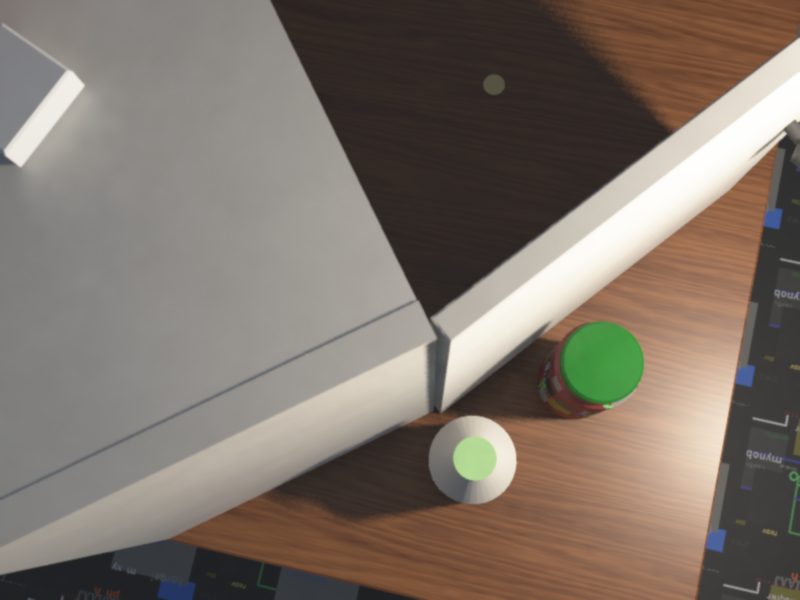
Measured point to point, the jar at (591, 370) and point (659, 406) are seven inches apart.
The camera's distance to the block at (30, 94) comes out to eighteen inches.
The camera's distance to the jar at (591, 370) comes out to thirty inches.
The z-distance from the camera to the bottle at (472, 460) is thirty inches.
